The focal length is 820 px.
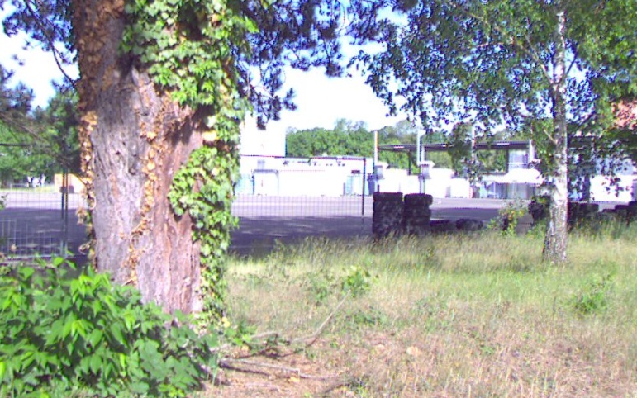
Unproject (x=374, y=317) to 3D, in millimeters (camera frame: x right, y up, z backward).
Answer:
(449, -949, -6969)

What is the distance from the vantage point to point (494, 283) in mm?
9255

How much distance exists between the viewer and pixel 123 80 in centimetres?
462

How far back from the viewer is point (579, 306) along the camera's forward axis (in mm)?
7728

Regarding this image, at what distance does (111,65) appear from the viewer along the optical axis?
466cm

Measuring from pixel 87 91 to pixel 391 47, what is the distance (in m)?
8.69

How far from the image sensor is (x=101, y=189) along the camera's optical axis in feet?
15.2

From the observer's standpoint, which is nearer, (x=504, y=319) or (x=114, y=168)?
(x=114, y=168)

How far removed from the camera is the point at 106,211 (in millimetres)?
4623

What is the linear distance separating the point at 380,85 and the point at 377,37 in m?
1.69

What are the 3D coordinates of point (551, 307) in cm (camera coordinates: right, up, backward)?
(195, -89, -729)

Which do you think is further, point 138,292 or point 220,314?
point 220,314

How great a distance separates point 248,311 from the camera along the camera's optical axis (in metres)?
6.99

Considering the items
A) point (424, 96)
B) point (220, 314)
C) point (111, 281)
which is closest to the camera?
point (111, 281)

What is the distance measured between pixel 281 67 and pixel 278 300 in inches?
240

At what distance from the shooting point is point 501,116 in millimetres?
16351

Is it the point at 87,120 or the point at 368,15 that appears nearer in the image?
the point at 87,120

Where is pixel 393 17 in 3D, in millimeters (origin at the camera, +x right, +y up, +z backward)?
(1220, 2935, -14025)

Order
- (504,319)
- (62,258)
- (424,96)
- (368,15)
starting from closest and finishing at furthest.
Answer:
(62,258) < (504,319) < (368,15) < (424,96)

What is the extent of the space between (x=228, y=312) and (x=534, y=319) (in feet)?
8.69

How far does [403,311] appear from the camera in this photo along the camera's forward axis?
24.3 ft

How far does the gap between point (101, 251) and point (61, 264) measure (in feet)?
1.68

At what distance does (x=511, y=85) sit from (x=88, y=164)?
9047 millimetres
